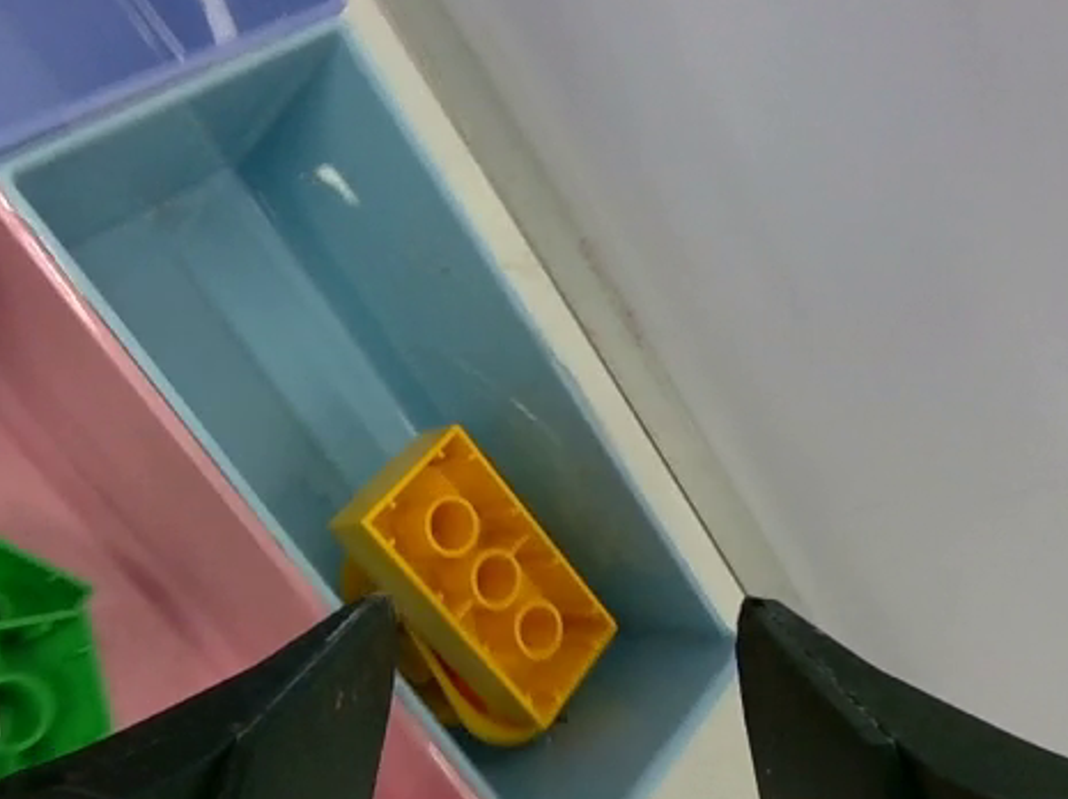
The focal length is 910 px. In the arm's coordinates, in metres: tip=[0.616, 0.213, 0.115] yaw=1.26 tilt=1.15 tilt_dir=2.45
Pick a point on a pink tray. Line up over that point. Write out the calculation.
Pink tray: at (1, 389)
Spot straight below the gripper: (414, 620)
Error right in the picture ≈ -0.073 m
Error up in the picture ≈ 0.049 m
Picture right, in the arm's axes = (cos(yaw), sin(yaw)) = (cos(1.26), sin(1.26)) = (0.306, 0.952)
Picture up, in the arm's axes = (-sin(yaw), cos(yaw)) = (-0.952, 0.306)
Move = error right × picture right + error up × picture up = -0.073 × (0.306, 0.952) + 0.049 × (-0.952, 0.306) = (-0.069, -0.055) m
Target = tip + move = (0.616, 0.213) + (-0.069, -0.055) = (0.547, 0.158) m
Distance to move = √((-0.069)² + (-0.055)²) = 0.088 m
Lined up to begin with (within 0.02 m)? 0.088 ≥ 0.02, so no
